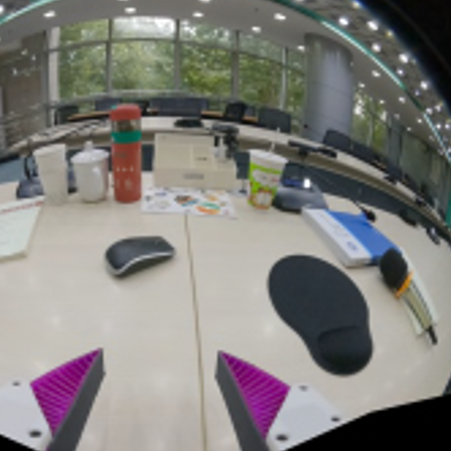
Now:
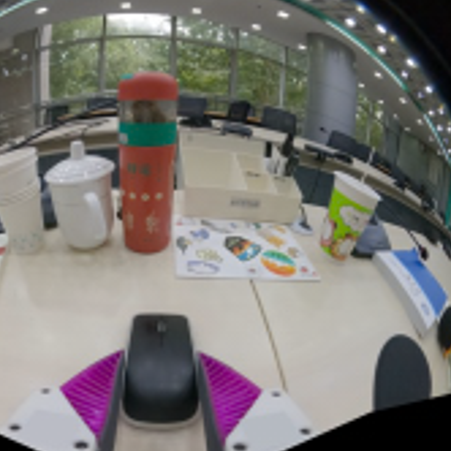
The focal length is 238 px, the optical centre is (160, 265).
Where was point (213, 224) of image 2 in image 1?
[171, 189]
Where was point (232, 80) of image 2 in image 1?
[234, 81]
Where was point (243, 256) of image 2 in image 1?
[184, 204]
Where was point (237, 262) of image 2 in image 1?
[180, 206]
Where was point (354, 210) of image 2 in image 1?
[262, 172]
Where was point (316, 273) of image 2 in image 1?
[236, 214]
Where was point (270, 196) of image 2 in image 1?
[211, 171]
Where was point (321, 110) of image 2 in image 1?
[318, 109]
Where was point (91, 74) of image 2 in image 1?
[98, 73]
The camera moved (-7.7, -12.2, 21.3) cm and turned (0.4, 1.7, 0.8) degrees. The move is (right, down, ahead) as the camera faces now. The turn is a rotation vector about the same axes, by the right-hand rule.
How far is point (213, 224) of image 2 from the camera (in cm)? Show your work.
Same point in image 1: (171, 189)
Lens distortion: small
With the camera's turn undone = (171, 189) rotated by (-0.4, -1.7, -0.8) degrees = (163, 191)
Disparity in x = 163 - 213 = -50 px
Pixels from centre = 163 - 160 = 3 px
Depth = (focal length * move right - pixels from centre * move ahead) / disparity = (238 * (-7.7) - 3 * 21.3) / (-50) = (-1832.6 - 63.9) / (-50) = -1896.5 / (-50) = 37.9 cm
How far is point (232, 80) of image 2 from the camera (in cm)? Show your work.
Same point in image 1: (234, 81)
Lens distortion: too large to triangulate
Depth ≈ 368.5 cm
